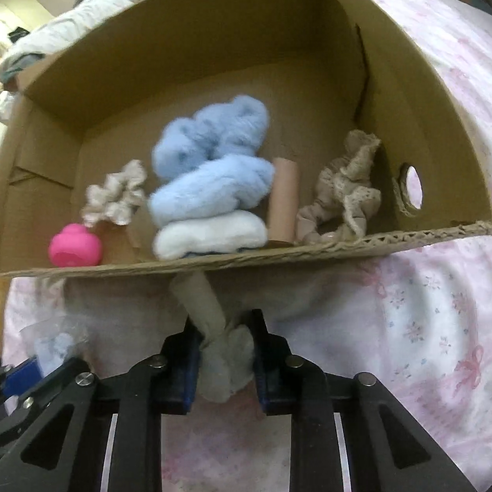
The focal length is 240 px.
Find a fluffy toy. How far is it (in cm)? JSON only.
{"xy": [231, 182], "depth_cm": 11.1}
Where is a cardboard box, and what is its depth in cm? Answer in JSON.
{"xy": [330, 66], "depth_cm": 13.6}
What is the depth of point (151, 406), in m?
0.060
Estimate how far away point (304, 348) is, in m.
0.111
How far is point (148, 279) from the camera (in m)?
0.156
